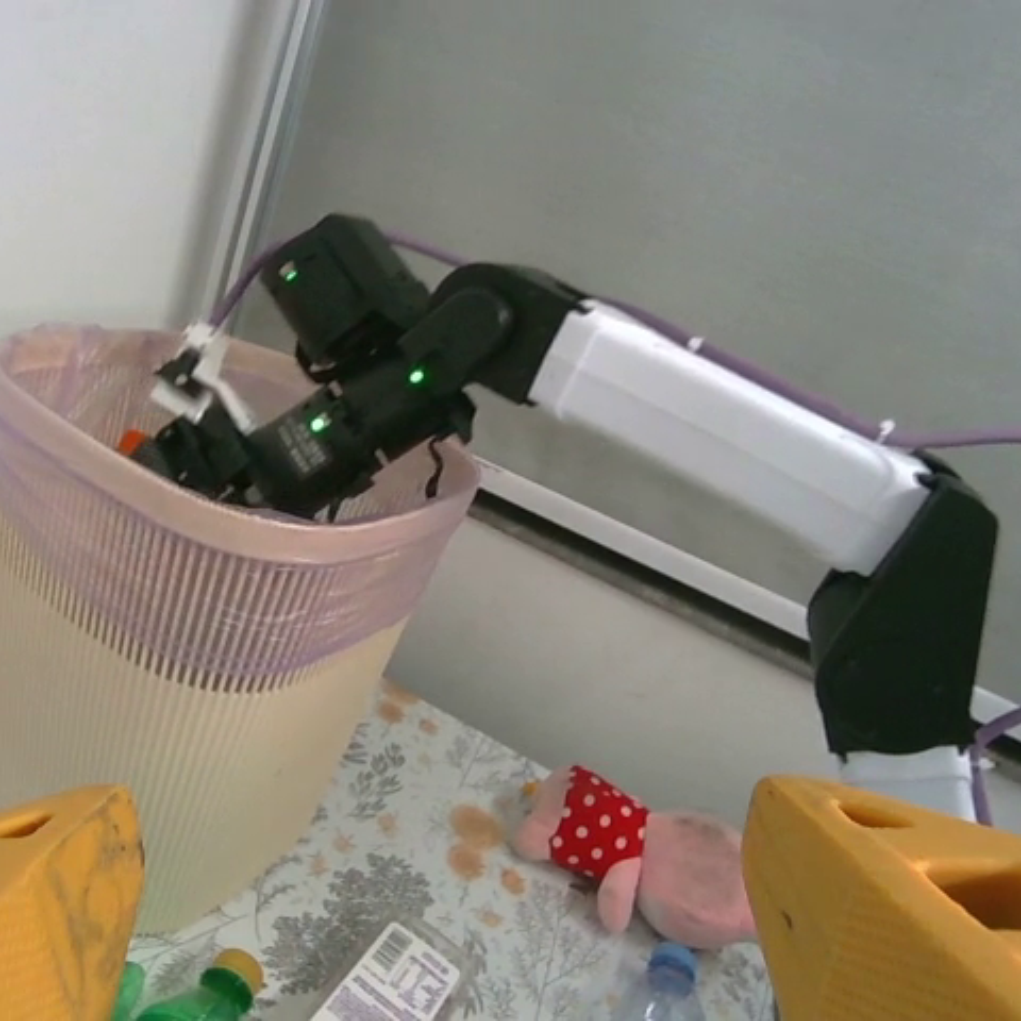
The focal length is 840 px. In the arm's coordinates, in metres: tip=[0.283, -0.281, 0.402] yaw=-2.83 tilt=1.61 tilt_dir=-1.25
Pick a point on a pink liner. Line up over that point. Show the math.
Pink liner: at (115, 543)
Spot straight below the gripper: below the image
Offset right in the image ≈ -0.112 m
Offset up in the image ≈ 0.278 m
Image right, in the arm's axes = (cos(yaw), sin(yaw)) = (cos(-2.83), sin(-2.83)) = (-0.952, -0.307)
Image up, in the arm's axes = (-sin(yaw), cos(yaw)) = (0.307, -0.952)
Move = offset right × image right + offset up × image up = -0.112 × (-0.952, -0.307) + 0.278 × (0.307, -0.952) = (0.192, -0.230) m
New position = tip + move = (0.283, -0.281) + (0.192, -0.230) = (0.475, -0.511) m
Length of the move = √(0.192² + (-0.230)²) = 0.300 m
Lined up before moving (within 0.02 m)? 0.300 ≥ 0.02, so no
